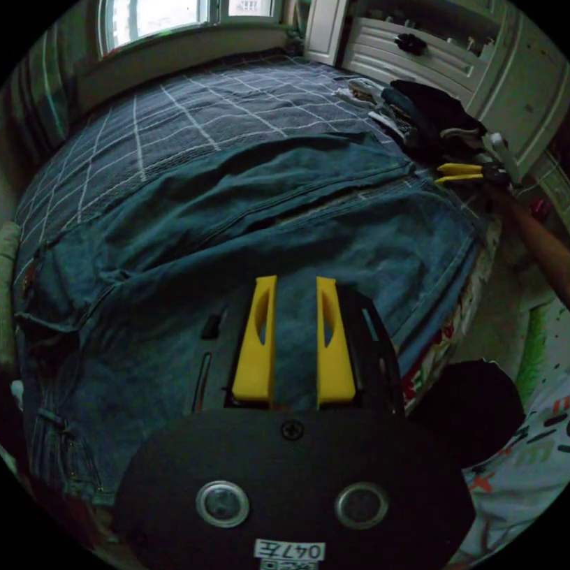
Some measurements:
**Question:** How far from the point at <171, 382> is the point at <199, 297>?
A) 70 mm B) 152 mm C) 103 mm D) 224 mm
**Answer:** C

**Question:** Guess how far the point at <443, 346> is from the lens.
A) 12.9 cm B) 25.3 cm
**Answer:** B

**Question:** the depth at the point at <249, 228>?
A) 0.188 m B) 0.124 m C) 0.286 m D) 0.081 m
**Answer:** C

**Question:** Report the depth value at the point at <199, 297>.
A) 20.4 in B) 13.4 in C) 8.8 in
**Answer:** C

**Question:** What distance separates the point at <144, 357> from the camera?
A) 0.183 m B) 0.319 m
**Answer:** A

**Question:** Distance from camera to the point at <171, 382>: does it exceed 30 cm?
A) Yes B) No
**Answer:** B

